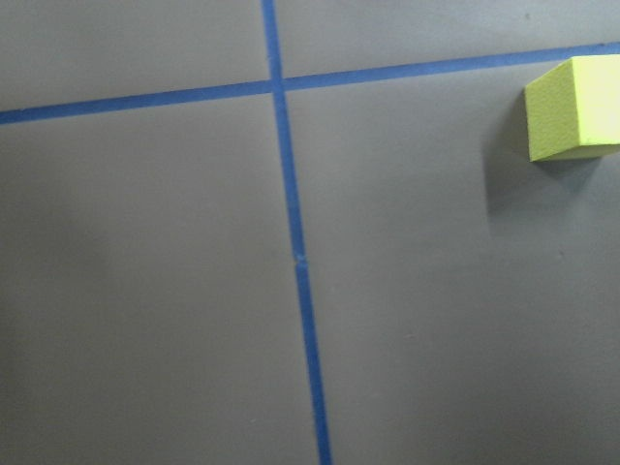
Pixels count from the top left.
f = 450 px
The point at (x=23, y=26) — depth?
About 33.3 centimeters.

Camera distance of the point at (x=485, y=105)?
35.5 centimeters, roughly.

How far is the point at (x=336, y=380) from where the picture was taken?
About 34.5 centimeters.

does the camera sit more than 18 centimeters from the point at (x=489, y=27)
yep

